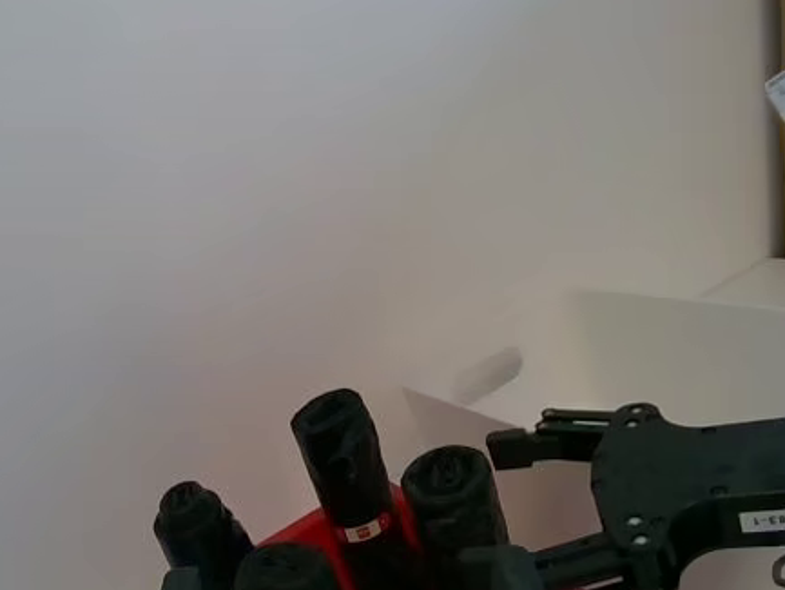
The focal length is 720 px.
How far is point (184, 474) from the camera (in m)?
0.53
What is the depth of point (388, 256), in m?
0.59
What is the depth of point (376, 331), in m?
0.59
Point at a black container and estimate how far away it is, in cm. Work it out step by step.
Position in the image: (334, 427)
Edge pixels: (332, 525), (393, 502)
Size in pixels = sqrt((393 - 332)^2 + (525 - 502)^2) = 65 px
Actual size ≈ 3.8 cm
Depth = focal length * actual size / size in pixels = 720 * 3.8 / 65 = 42.1 cm
